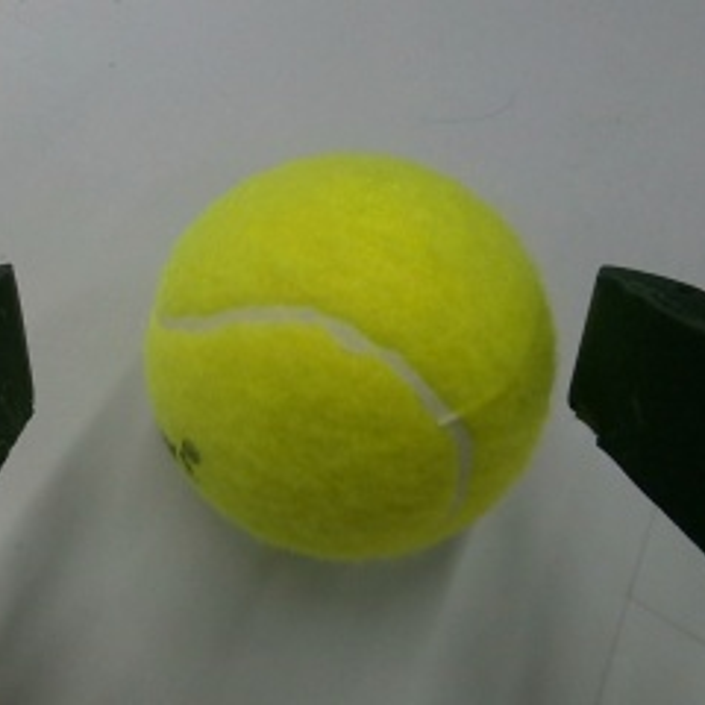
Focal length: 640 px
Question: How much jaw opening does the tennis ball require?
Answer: About 0.059 m

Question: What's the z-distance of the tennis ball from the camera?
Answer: About 0.078 m

